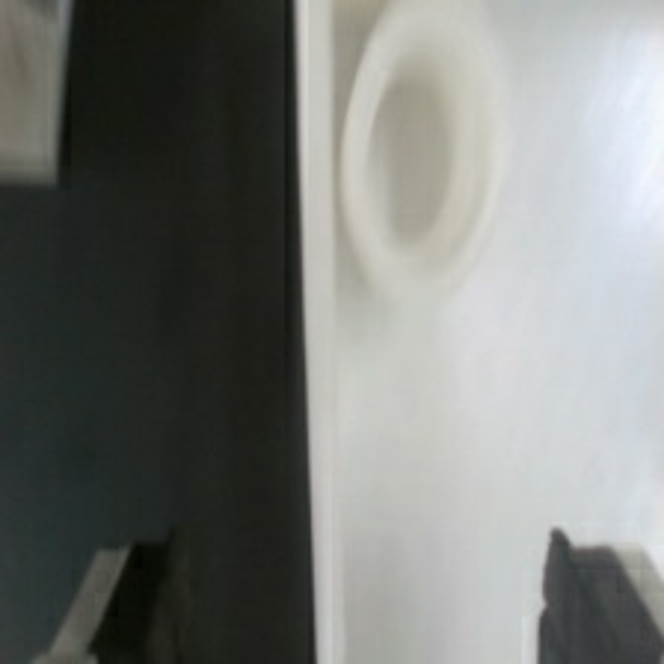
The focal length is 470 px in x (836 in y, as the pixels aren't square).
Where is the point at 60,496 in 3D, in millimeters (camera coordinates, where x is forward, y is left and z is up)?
(133, 78, -27)

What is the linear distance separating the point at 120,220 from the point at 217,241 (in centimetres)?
2.6

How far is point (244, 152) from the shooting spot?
125 mm

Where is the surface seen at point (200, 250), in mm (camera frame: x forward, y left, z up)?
(127, 37, 12)

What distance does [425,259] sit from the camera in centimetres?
12.5

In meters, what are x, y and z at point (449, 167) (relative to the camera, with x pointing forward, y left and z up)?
(0.124, -0.030, 0.024)

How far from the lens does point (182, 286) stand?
128 millimetres

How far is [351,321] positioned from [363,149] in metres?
0.026

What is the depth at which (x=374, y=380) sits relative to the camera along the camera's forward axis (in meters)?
0.131

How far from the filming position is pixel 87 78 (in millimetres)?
121

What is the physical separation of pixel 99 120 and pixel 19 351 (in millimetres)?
42

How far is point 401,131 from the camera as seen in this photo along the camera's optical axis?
0.123 meters

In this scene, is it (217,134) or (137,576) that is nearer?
(137,576)

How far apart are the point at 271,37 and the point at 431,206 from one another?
0.160 feet

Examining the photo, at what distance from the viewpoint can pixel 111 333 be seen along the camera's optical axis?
0.423 feet

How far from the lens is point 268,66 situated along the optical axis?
122mm

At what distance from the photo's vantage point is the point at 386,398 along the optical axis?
0.131 meters

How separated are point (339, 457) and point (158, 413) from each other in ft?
0.168

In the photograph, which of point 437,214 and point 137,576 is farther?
point 437,214

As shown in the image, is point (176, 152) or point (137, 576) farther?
point (176, 152)
